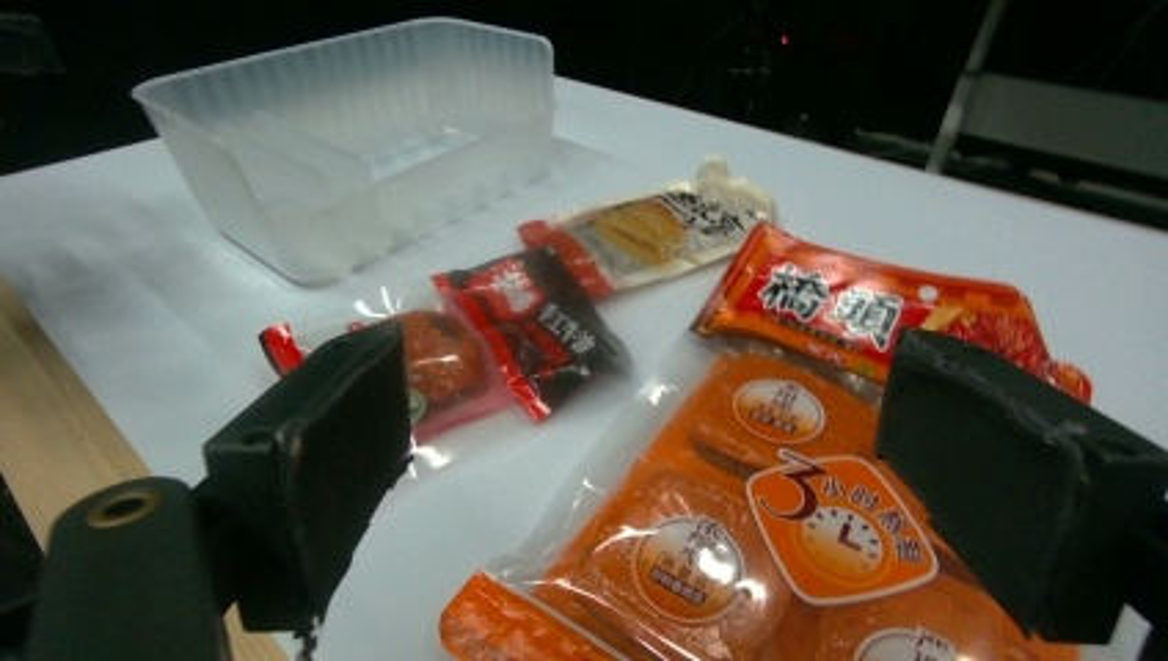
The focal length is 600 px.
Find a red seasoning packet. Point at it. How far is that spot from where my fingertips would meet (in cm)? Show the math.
Where the fingertips would meet: pixel (630, 364), depth ≈ 11.2 cm
Red seasoning packet: pixel (822, 298), depth ≈ 30.4 cm
Forward = object depth - fingertip depth = 30.4 - 11.2 = 19.2 cm
Right of the fingertips ≈ 11.3 cm
Down from the fingertips ≈ -2.2 cm
Distance = √(forward² + right² + down²) = √(19.2² + 11.3² + (-2.2)²) = 22.4 cm
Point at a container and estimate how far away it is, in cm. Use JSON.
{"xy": [353, 97], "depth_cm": 44.8}
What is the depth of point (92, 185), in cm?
45.0
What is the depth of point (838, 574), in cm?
18.2
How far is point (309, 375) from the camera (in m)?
0.077
